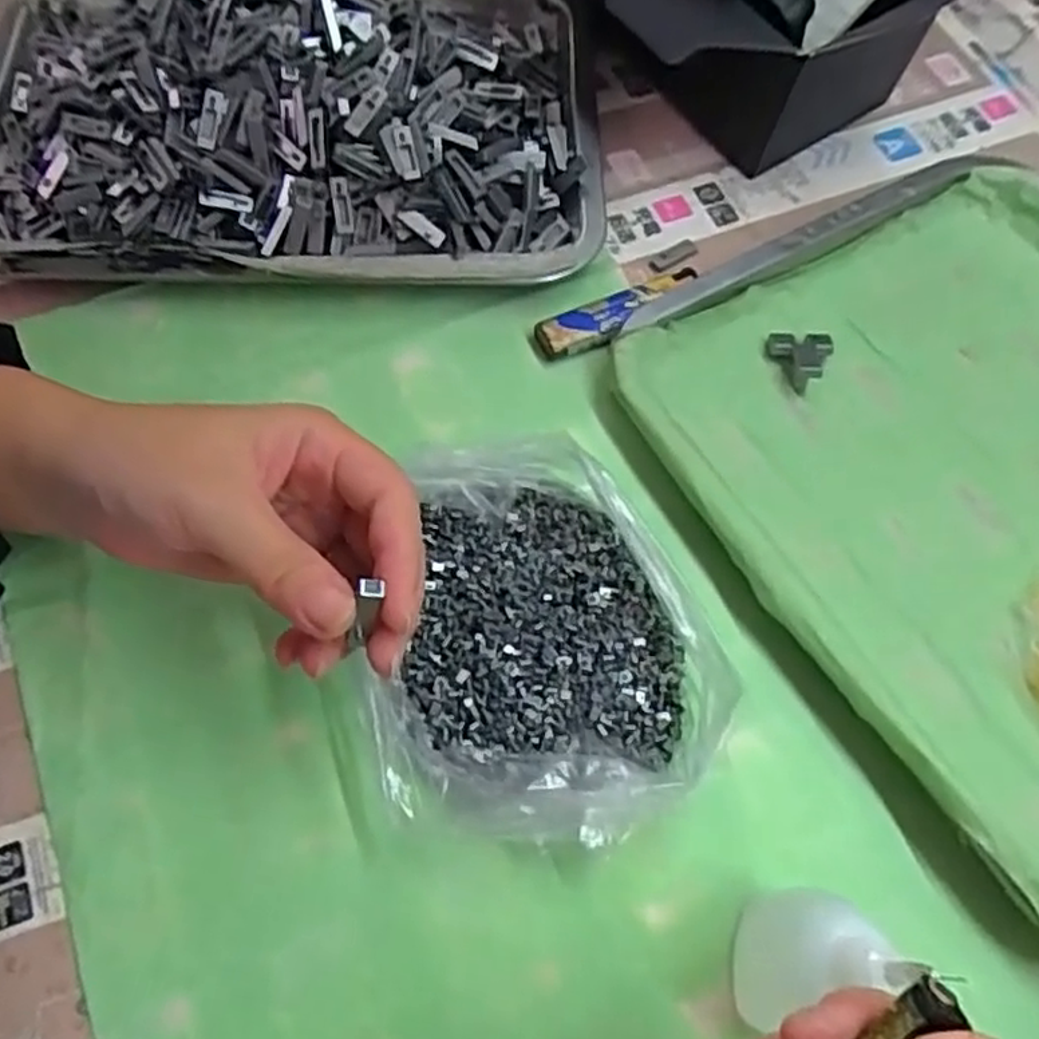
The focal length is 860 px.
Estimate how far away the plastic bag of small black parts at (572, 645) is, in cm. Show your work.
Edge pixels: (551, 440), (551, 846)
Physical size ~ 14.8 cm
Apparent size = 846 - 440 = 406 px
Distance = focal length * physical size / apparent size = 860 * 14.8 / 406 = 31.3 cm
